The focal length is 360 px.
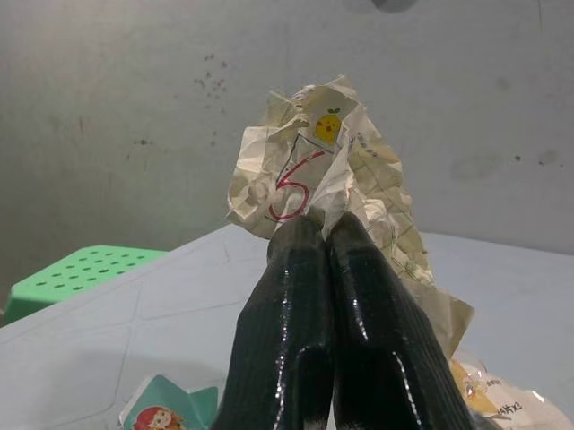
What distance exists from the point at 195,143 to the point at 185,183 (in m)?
0.103

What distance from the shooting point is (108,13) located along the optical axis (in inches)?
35.24

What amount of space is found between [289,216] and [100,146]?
3.334 feet

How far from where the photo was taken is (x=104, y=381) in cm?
28.3

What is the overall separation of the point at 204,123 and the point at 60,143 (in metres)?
0.494

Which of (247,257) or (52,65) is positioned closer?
(247,257)

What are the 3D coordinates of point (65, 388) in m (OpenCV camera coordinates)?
(-0.167, 0.135, 0.275)

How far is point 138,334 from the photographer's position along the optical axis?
345 millimetres

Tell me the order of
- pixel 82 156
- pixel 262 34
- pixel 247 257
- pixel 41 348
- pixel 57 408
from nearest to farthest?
pixel 57 408, pixel 41 348, pixel 247 257, pixel 262 34, pixel 82 156

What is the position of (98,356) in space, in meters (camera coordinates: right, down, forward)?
(-0.162, 0.126, 0.312)

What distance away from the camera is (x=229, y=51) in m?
0.829

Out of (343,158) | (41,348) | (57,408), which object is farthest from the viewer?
(41,348)

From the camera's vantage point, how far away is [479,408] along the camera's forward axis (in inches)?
9.08

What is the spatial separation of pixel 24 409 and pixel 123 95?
83.0 centimetres

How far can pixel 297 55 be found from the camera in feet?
2.627

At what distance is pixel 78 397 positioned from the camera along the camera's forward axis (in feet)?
0.874

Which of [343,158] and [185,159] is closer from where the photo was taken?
[343,158]

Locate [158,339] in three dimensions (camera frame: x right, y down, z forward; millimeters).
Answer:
(-120, 121, 340)

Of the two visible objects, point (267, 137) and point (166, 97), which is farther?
point (166, 97)

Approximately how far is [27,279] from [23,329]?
1.777 ft

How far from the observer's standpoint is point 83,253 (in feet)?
2.849

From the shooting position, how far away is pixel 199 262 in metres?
0.518
